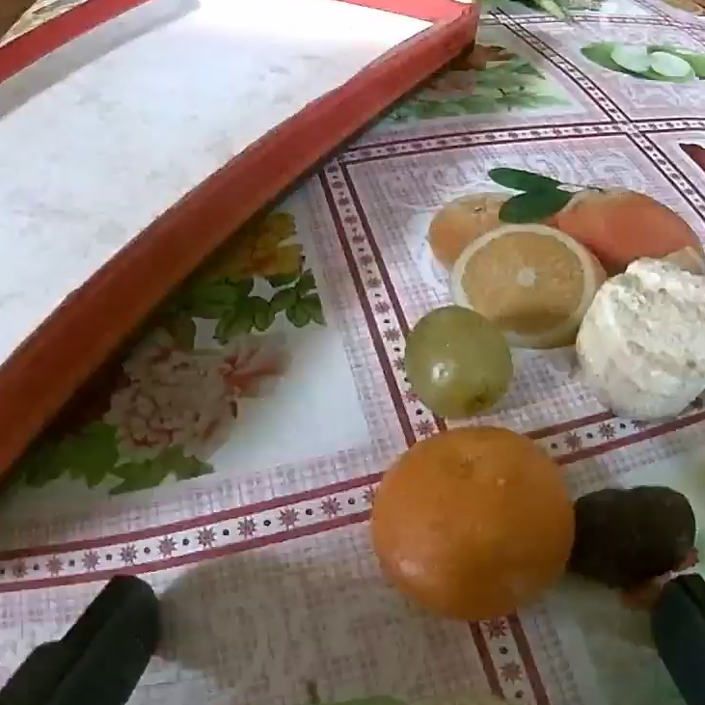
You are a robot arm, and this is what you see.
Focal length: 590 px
- Moving the green grape-like fruit at pixel (x=457, y=359) toward the red tray at pixel (x=28, y=284): is that a move to the left or to the right in this view?
- left
- Is the green grape-like fruit at pixel (x=457, y=359) narrow enough to be grasped by fingers that can open only to 1.3 cm? Answer yes or no.
- no
- In this wrist-camera shot, is the red tray at pixel (x=28, y=284) to the right or the left of the pale cut chunk?
- left
